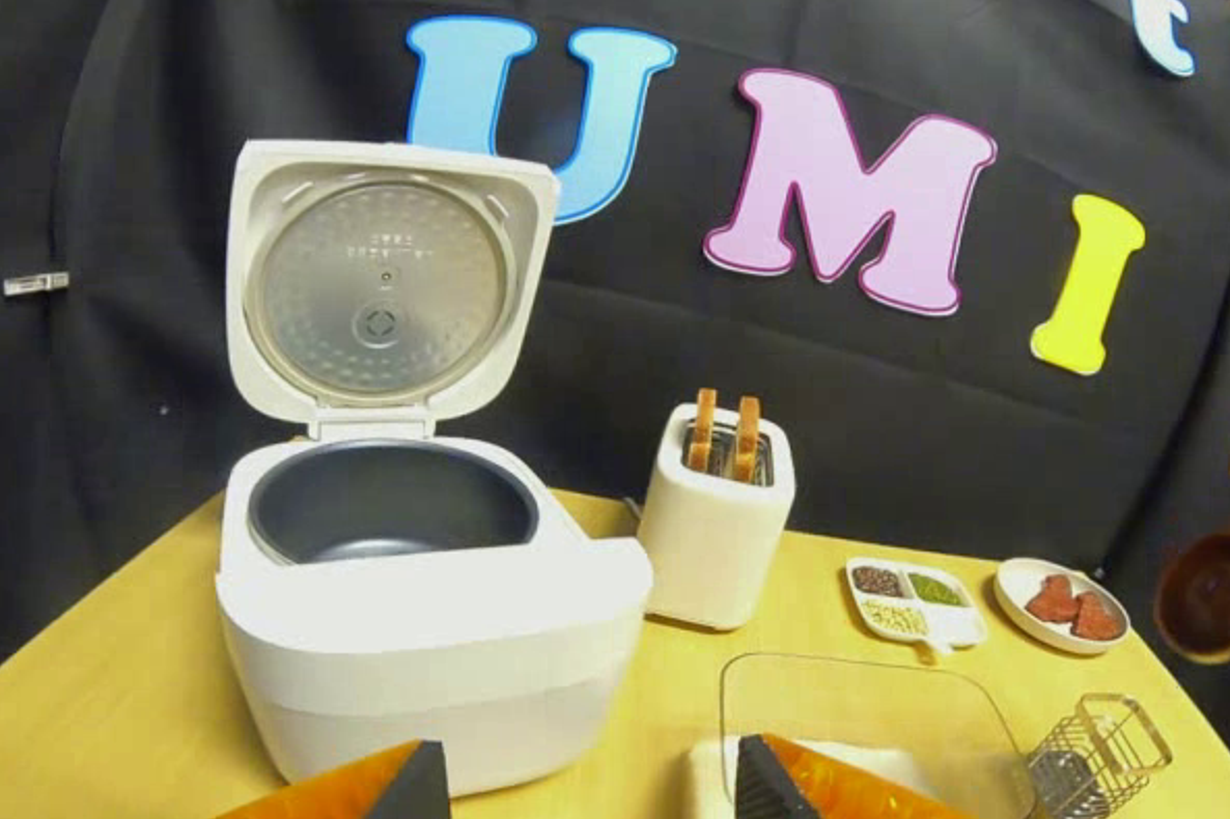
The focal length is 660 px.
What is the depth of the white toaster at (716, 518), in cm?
57.8
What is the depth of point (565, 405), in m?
0.85
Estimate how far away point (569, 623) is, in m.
0.31
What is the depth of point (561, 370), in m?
0.83
